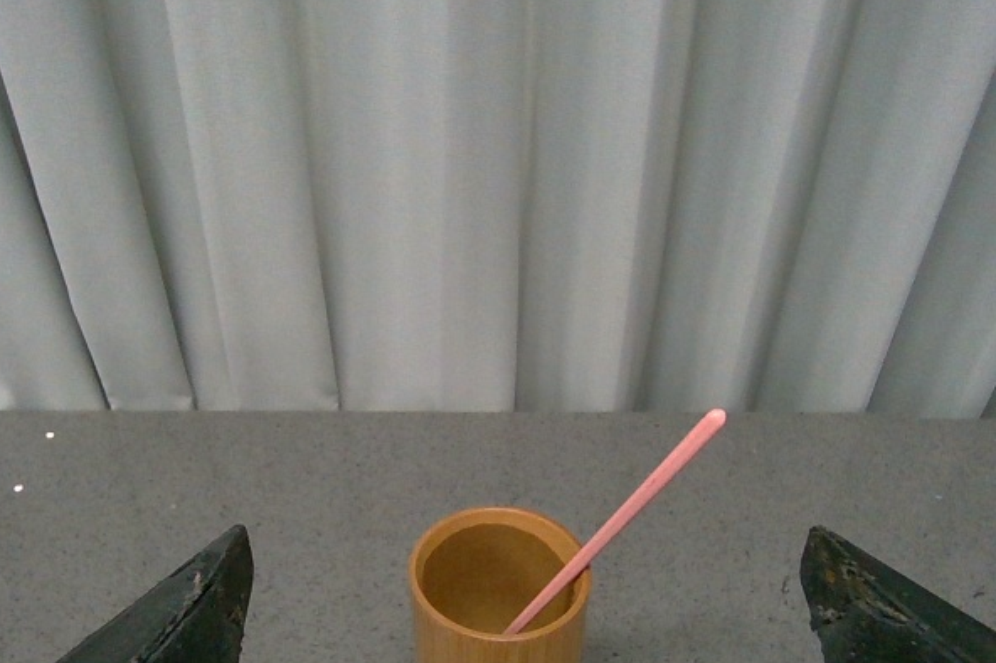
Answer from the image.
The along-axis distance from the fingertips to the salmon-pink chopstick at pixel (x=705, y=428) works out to 100 millimeters.
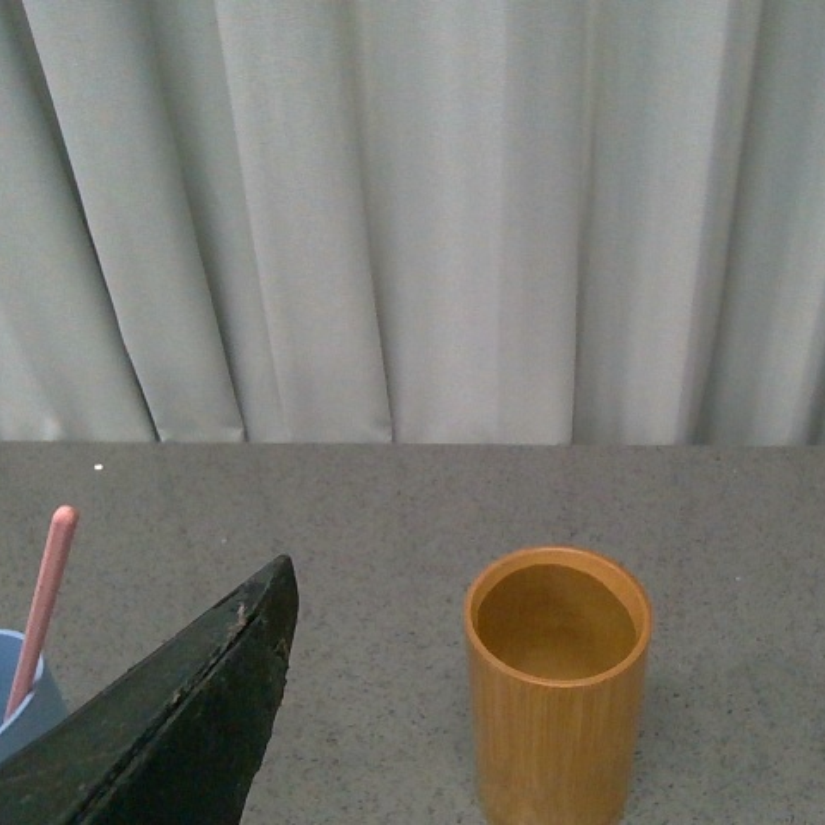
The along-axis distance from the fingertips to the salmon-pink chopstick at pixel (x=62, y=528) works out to 109 millimeters.
